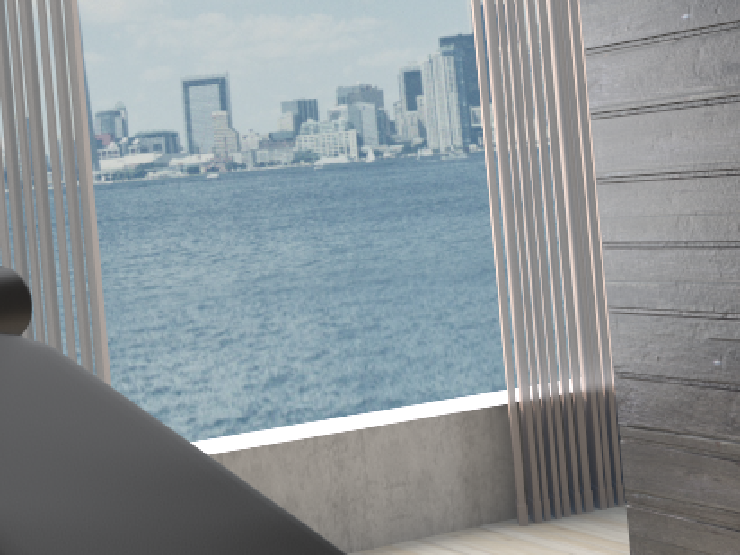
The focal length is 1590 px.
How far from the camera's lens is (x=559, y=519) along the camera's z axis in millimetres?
3639

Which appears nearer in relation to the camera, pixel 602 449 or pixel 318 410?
pixel 602 449

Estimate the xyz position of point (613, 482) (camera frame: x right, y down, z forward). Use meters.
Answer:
(0.56, 0.47, 3.76)

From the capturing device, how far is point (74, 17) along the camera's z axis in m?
3.10

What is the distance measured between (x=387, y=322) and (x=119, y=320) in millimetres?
5474

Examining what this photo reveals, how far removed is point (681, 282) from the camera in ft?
9.64

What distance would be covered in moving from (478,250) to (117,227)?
290 inches

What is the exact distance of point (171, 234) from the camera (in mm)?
32454

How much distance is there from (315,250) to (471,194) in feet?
11.0

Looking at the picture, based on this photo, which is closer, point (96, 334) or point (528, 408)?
point (96, 334)

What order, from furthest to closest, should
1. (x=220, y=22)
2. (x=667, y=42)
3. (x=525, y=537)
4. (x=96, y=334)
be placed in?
1. (x=220, y=22)
2. (x=525, y=537)
3. (x=96, y=334)
4. (x=667, y=42)

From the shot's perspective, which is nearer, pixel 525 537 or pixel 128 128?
pixel 525 537

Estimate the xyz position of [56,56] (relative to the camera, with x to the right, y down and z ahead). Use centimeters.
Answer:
(-61, -43, 307)

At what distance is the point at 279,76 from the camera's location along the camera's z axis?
32188 mm

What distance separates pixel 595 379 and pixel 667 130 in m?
0.94

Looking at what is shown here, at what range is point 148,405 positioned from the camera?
107 ft

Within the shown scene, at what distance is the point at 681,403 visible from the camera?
298cm

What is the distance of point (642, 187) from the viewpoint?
9.85 ft

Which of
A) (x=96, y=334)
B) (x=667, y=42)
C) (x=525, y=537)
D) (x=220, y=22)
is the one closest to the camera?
(x=667, y=42)

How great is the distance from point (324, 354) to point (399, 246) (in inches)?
105

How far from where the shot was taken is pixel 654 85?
2.93m

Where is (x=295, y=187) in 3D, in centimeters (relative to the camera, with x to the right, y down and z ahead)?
(-152, -183, 3232)

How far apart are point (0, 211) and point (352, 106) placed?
1156 inches
